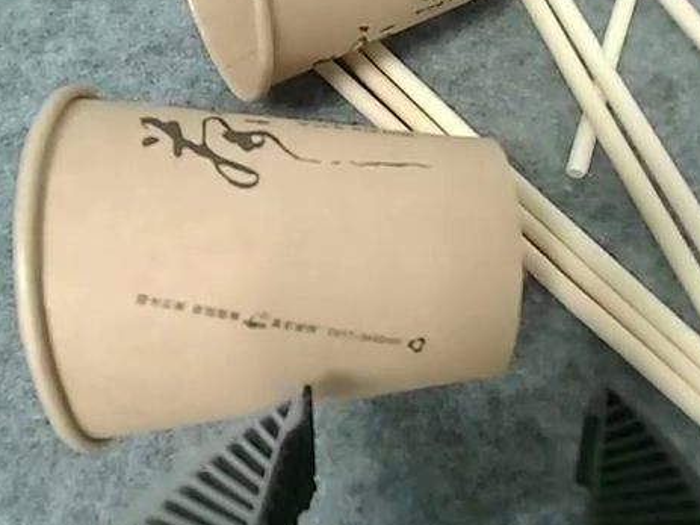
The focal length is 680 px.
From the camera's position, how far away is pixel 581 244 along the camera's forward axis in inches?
6.97

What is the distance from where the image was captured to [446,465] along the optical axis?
16.3 cm

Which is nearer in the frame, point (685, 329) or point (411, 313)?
point (411, 313)

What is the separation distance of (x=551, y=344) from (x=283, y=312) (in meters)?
0.08

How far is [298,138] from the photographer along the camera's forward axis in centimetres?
13.2

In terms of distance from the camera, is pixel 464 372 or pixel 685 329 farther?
pixel 685 329

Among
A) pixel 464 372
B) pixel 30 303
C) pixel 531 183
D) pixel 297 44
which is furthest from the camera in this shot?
pixel 531 183

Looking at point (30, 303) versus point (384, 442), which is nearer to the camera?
point (30, 303)

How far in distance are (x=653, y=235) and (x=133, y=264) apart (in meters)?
0.13

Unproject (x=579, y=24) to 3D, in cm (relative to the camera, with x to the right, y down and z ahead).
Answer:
(6.6, -6.8, 19.7)

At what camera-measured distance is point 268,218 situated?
122 millimetres

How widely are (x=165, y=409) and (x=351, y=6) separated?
99 millimetres

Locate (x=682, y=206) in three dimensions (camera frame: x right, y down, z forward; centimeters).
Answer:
(8.7, -1.5, 17.7)

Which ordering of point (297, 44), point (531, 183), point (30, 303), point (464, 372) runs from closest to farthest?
point (30, 303)
point (464, 372)
point (297, 44)
point (531, 183)

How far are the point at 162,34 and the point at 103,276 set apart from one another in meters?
0.12

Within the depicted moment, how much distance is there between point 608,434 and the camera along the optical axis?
10.4cm

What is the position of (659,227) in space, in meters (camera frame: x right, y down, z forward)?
(0.081, -0.009, 0.176)

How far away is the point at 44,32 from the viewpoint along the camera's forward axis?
0.714 feet

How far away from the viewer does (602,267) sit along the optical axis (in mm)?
175

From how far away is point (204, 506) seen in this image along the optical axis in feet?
0.30

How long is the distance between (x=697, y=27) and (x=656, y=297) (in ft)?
0.27

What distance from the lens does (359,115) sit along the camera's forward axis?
7.79 inches

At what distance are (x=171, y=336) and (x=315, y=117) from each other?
0.323ft
